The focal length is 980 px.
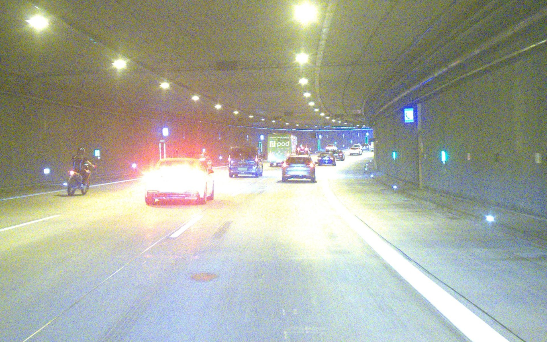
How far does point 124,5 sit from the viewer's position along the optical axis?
2291cm

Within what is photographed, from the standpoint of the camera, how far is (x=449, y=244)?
16.7m

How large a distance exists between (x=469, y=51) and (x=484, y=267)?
48.3ft

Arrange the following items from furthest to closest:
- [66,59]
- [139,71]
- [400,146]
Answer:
[400,146] → [139,71] → [66,59]

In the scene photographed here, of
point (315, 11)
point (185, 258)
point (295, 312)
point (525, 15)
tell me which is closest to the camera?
point (295, 312)

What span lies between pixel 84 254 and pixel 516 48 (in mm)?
12531

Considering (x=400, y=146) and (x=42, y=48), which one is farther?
(x=400, y=146)

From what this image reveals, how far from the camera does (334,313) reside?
9.38m

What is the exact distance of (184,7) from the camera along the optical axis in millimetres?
23484

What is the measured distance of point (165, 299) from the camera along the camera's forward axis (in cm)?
1018

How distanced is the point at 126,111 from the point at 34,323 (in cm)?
4993

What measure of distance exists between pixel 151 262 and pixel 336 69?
2966 cm

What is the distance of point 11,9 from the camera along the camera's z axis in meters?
22.9

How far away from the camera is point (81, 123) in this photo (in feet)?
158

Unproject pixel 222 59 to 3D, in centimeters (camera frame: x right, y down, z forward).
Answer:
(-184, -403, 3650)

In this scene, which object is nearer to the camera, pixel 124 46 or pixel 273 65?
pixel 124 46

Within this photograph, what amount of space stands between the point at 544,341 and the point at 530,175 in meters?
14.2

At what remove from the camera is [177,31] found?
27745mm

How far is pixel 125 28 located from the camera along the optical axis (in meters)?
27.0

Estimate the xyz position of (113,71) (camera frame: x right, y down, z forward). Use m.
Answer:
(-6.40, -3.85, 39.43)

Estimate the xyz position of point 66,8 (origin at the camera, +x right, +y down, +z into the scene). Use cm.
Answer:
(-487, -373, 2310)

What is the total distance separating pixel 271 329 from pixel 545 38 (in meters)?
13.6
